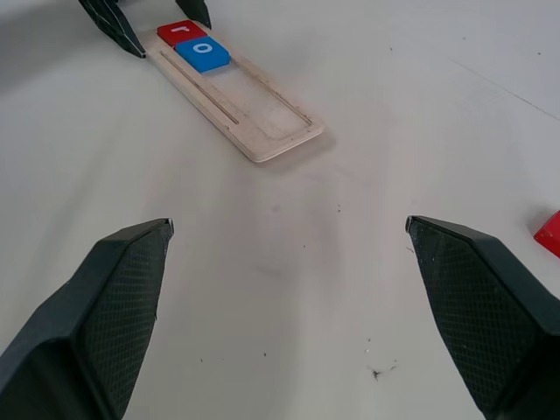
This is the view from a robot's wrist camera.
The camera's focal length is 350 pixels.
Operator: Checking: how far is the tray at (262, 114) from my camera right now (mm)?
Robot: It's 243 millimetres away.
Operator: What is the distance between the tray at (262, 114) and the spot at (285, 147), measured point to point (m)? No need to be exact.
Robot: It comes to 0.03 metres.
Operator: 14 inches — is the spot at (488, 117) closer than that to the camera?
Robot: yes
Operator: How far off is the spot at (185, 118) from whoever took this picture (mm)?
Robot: Looks like 235 millimetres.
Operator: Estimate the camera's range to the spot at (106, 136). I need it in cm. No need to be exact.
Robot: Its depth is about 22 centimetres.
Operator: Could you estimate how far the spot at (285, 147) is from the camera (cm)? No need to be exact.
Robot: 23 centimetres.
